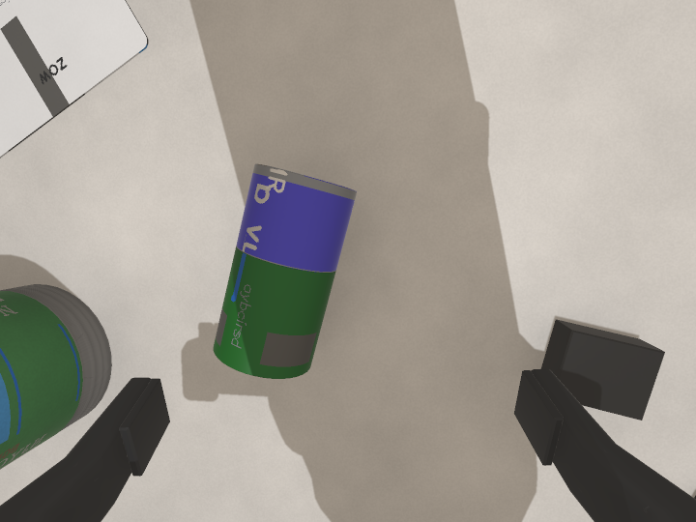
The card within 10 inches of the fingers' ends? yes
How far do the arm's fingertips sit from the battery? 1.5 inches
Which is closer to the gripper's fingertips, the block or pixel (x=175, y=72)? the block
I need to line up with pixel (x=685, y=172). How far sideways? 4.3 inches to the right
